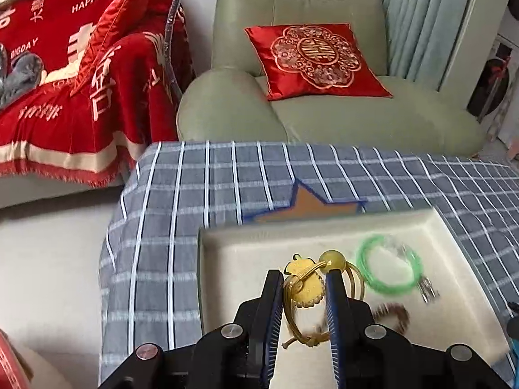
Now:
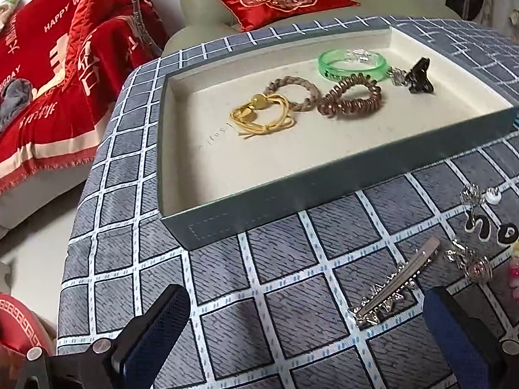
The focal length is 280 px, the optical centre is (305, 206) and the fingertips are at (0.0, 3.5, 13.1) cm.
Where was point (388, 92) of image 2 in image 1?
[414, 308]
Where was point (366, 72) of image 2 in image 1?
[400, 277]
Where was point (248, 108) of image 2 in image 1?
[291, 302]
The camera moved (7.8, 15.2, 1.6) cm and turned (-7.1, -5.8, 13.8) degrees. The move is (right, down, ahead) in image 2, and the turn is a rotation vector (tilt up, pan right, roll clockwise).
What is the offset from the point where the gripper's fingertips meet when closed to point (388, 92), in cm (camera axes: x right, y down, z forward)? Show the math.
In image 1: (414, 308)
Lens distortion: too large to triangulate
Depth by eye ≈ 24.4 cm
Right of the camera ≈ 8.0 cm
Down from the camera ≈ -11.0 cm
From the fingertips = (right, down, depth) − fingertips = (8.0, -11.0, 24.4) − (0.0, 3.5, 13.1) = (8.0, -14.5, 11.3) cm
Between the fingers? no
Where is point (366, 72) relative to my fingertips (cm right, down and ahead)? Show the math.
In image 1: (400, 277)
Lens distortion: too large to triangulate
Depth by eye ≈ 24.1 cm
Right of the camera ≈ 5.8 cm
Down from the camera ≈ -12.8 cm
From the fingertips = (right, down, depth) − fingertips = (5.8, -12.8, 24.1) − (0.0, 3.5, 13.1) = (5.8, -16.3, 11.0) cm
Between the fingers? no
